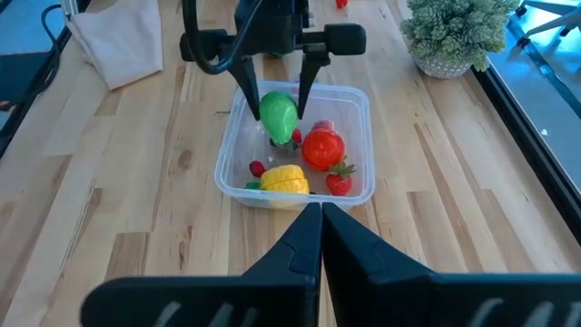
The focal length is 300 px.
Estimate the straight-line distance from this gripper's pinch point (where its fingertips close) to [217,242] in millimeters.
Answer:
258

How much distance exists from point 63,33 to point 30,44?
5.7cm

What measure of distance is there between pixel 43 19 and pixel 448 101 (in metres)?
0.778

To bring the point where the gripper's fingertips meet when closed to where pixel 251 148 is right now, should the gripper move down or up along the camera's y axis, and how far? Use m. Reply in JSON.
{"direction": "up", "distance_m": 0.041}

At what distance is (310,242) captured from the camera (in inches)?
2.90

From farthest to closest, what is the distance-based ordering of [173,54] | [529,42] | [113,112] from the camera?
[529,42]
[173,54]
[113,112]

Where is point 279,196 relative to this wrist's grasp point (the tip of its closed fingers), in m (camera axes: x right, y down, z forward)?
(-0.026, 0.015, 0.201)

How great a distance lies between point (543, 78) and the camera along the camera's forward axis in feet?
5.554

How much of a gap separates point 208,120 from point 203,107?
2.8 cm

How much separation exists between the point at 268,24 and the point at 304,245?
237mm

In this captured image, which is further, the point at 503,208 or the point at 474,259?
the point at 503,208

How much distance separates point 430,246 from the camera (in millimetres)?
336

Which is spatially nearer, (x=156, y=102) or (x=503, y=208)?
(x=503, y=208)

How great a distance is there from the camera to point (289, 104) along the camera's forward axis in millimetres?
315

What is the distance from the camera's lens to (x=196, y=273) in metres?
0.317

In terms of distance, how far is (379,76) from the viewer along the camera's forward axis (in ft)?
1.632

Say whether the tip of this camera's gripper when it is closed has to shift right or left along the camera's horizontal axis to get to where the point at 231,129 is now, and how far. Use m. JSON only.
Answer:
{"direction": "left", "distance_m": 0.085}

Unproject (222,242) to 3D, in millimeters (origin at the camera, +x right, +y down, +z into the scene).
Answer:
(-81, 89, 336)

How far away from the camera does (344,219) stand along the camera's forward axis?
89 mm

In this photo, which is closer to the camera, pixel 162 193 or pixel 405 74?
pixel 162 193

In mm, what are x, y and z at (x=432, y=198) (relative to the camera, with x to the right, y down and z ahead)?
(174, 43, 370)

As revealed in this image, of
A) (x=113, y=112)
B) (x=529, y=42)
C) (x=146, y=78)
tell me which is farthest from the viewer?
(x=529, y=42)

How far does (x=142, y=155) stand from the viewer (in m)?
0.403

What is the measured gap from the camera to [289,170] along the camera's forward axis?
34.0cm

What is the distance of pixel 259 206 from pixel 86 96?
1.139 ft

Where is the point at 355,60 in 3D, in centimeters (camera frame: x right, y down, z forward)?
(10.9, -18.4, 52.1)

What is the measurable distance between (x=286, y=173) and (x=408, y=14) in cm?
48.9
